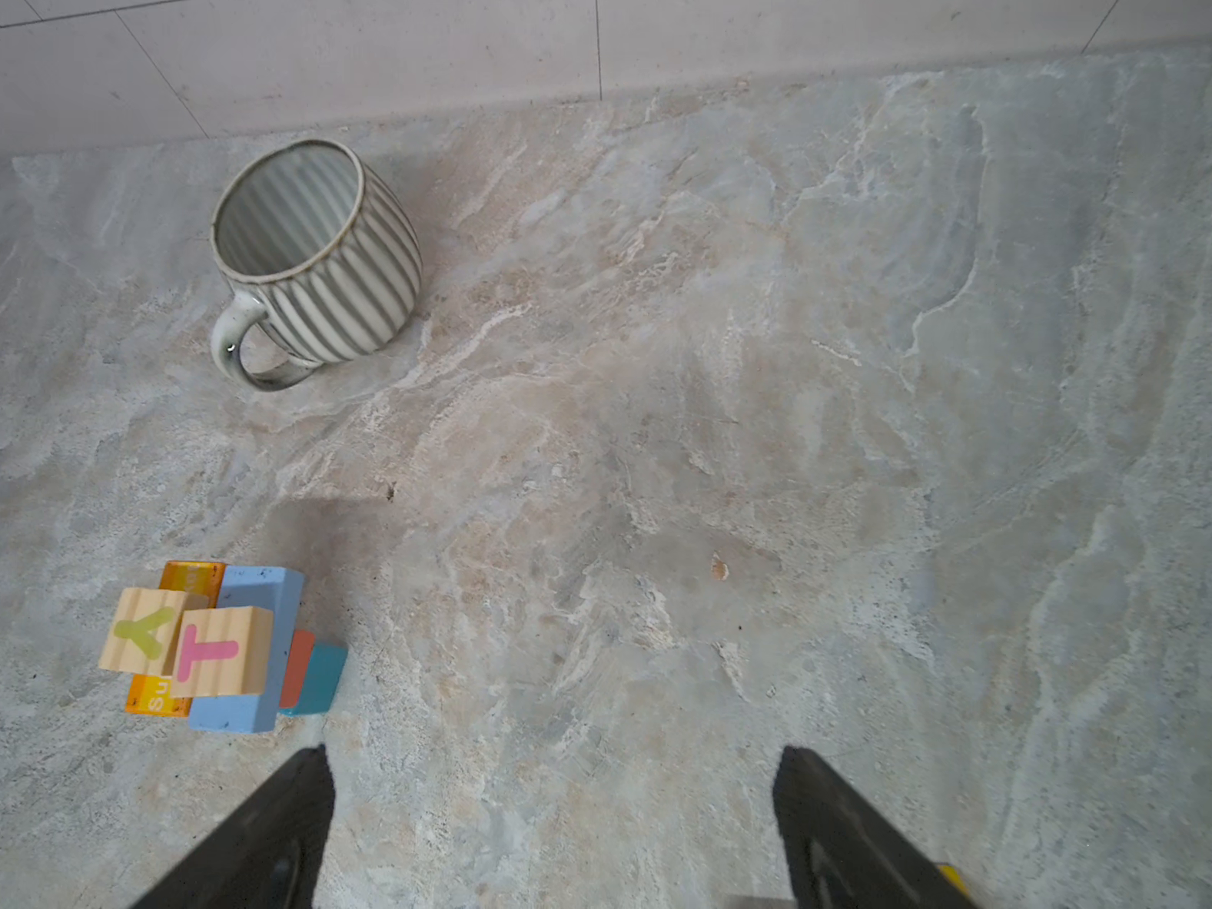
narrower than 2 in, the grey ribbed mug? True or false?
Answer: false
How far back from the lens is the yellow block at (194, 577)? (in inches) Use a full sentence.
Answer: The camera is separated from the yellow block at (194, 577) by 8.7 in.
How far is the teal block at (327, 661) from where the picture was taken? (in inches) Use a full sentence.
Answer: The camera depth at the teal block at (327, 661) is 9.8 in.
